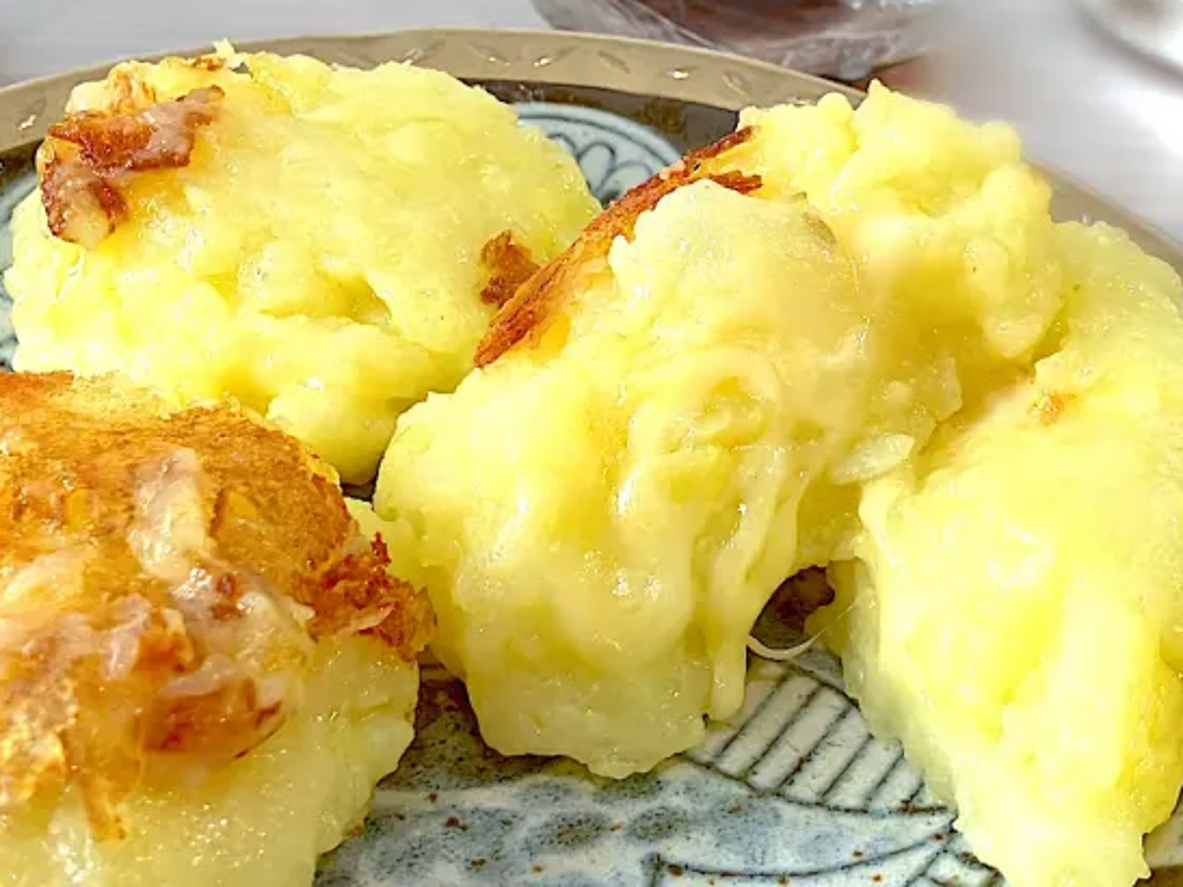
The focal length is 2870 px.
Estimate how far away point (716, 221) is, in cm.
29.0
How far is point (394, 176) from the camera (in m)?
0.323
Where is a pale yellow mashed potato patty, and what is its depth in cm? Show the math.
Location: (708, 416)
Edges: (461, 669), (980, 130)
Span in pixels = sqrt((980 - 461)^2 + (669 - 130)^2) = 748 px
Actual span: about 7.5 cm
Depth = focal length * actual span / span in pixels = 2870 * 7.5 / 748 = 28.8 cm
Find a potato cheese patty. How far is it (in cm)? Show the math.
Location: (1073, 583)
Edges: (1002, 868), (1158, 265)
Span in pixels = sqrt((1158 - 1002)^2 + (868 - 265)^2) = 623 px
Actual span: about 6.0 cm
Depth = focal length * actual span / span in pixels = 2870 * 6.0 / 623 = 27.6 cm
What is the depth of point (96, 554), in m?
0.267
